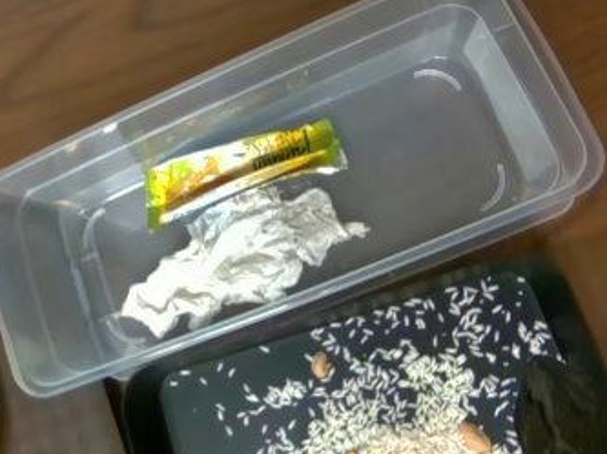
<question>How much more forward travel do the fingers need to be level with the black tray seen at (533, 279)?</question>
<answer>Along the tool axis, the black tray seen at (533, 279) sits beyond the tool tip by 0.229 meters.</answer>
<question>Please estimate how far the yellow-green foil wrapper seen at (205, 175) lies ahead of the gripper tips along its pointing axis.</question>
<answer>The forward distance from the fingertips along the approach axis to the yellow-green foil wrapper seen at (205, 175) is 0.291 meters.</answer>
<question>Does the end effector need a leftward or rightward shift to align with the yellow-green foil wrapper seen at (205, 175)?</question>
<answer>To line up with the yellow-green foil wrapper seen at (205, 175), the gripper must shift left.</answer>
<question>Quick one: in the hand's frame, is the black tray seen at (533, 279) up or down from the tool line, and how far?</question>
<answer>The up/down offset of the black tray seen at (533, 279) from the tool axis, in the end effector's frame, is 0.126 meters down.</answer>
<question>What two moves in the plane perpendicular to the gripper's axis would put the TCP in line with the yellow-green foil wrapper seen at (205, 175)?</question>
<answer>The sideways and vertical offset from the gripper's axis to the yellow-green foil wrapper seen at (205, 175) is 0.010 meters to the left and 0.085 meters down.</answer>
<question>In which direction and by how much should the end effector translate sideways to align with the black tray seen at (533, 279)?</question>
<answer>Taken left-right from the claw, the black tray seen at (533, 279) is located 0.189 meters to the right.</answer>
